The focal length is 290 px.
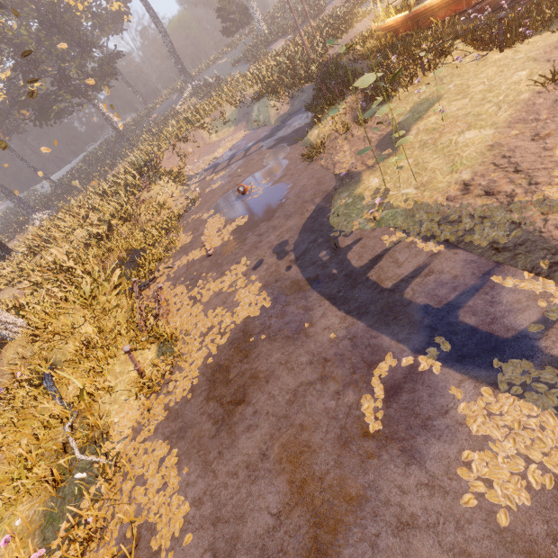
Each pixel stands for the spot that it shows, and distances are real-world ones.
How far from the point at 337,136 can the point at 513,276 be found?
856cm

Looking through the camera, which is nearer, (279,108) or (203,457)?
(203,457)

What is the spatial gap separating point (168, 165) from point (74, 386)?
1864 cm

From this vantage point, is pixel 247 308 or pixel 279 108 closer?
pixel 247 308

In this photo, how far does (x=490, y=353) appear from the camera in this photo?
3693 millimetres

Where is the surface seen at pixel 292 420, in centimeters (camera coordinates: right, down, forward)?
(20, 217, 444)

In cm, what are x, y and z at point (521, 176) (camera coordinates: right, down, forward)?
(408, -172, 478)

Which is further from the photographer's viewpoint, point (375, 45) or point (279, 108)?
point (279, 108)

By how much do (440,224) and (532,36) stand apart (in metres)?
7.42

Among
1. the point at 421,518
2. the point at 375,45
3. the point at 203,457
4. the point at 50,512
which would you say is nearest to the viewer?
the point at 421,518

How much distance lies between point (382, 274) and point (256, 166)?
1088 centimetres

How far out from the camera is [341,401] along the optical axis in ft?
13.9

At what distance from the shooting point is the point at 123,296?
10247 mm

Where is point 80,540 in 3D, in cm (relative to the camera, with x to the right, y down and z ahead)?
(-329, 433, 486)

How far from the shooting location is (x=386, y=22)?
12.9m

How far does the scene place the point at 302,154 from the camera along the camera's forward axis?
39.7 feet

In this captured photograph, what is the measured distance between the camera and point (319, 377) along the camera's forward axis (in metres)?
4.70

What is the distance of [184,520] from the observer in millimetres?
4248

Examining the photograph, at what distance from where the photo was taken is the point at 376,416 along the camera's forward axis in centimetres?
388

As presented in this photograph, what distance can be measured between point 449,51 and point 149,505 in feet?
44.8

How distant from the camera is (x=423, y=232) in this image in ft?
18.5

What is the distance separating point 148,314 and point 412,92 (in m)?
10.9

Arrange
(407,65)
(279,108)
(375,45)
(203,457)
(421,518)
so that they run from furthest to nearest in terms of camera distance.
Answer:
(279,108) → (375,45) → (407,65) → (203,457) → (421,518)
